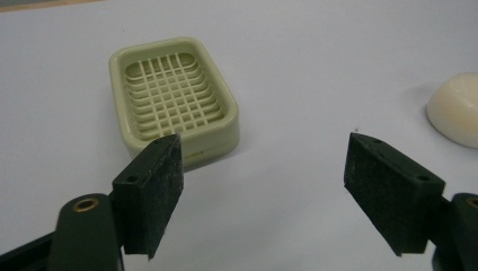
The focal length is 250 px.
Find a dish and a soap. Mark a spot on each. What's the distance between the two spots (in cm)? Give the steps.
Dish: pixel (175, 92), depth ~ 20.9 cm
Soap: pixel (457, 110), depth ~ 19.6 cm
Gap in the image plane ~ 23.2 cm
Depth gap = 20.9 - 19.6 = 1.3 cm
Total distance = sqrt(gap in the image plane**2 + depth gap**2) = sqrt(23.2**2 + 1.3**2) = 23.2 cm
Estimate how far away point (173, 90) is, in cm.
21.0
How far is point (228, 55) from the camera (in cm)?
27.3
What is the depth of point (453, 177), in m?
0.188
